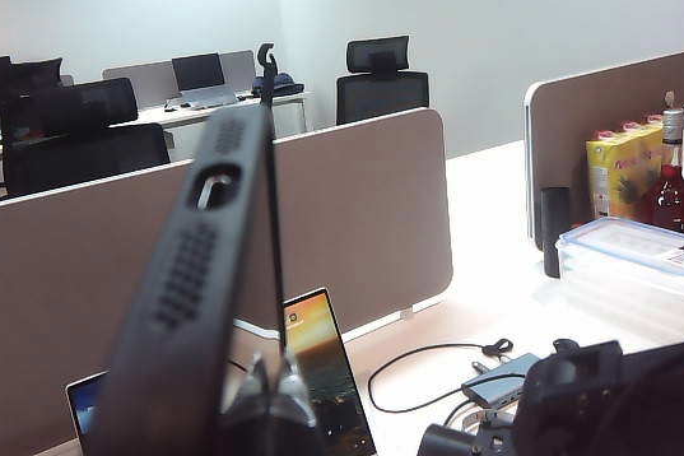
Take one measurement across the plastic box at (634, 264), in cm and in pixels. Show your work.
True size ≈ 16.5 cm
Edge pixels: (620, 322), (645, 225)
Size in pixels = √((645 − 620)² + (322 − 225)²) = 100 px
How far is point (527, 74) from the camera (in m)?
2.851
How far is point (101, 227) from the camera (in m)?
0.710
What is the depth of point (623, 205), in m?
1.048
